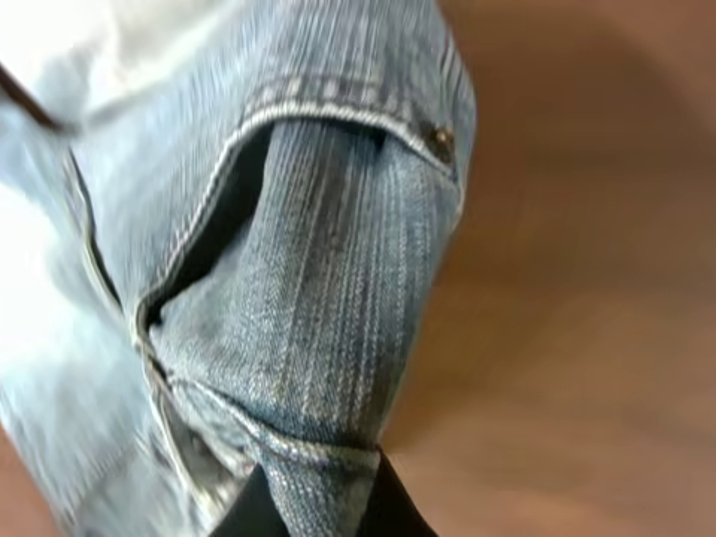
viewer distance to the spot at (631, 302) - 20cm.
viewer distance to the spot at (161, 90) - 29cm.
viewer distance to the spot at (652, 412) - 19cm.
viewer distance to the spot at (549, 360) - 21cm.
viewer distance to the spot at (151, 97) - 29cm.
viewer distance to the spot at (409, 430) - 23cm.
